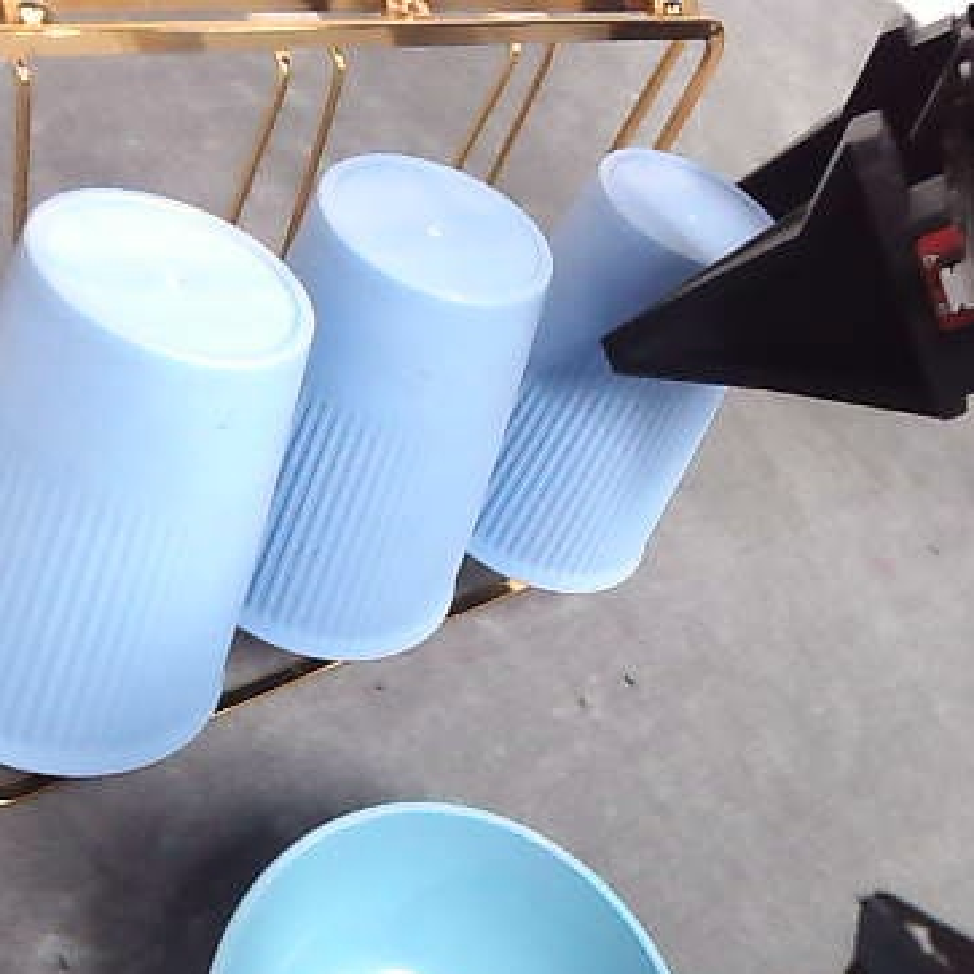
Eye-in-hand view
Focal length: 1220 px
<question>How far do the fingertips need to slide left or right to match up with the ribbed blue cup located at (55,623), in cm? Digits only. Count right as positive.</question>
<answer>-7.3</answer>
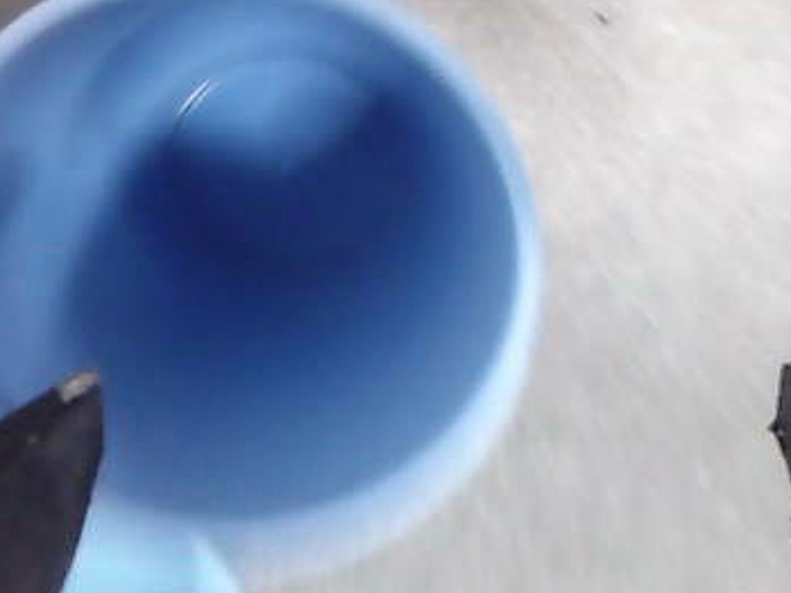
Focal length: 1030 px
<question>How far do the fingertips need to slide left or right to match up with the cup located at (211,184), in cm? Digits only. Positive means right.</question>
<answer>-5.4</answer>
